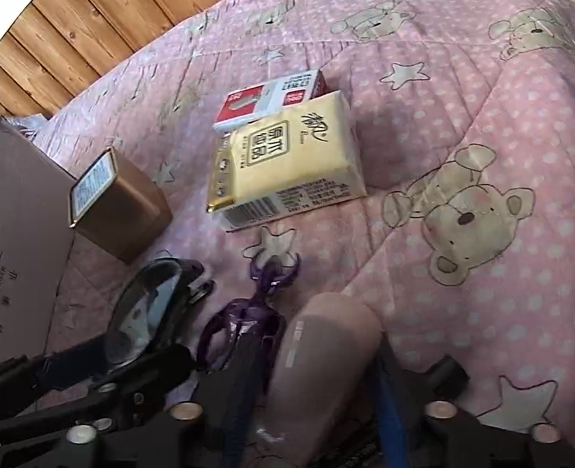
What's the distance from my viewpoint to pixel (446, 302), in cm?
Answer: 12.0 cm.
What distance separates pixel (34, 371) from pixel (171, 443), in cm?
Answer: 12.4 cm.
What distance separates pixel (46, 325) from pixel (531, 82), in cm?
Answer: 35.6 cm.
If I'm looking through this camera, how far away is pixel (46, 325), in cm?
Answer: 23.1 cm.
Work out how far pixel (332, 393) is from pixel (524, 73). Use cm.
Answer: 17.3 cm.
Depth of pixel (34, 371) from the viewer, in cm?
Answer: 13.5 cm.
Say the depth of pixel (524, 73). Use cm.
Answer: 13.9 cm.
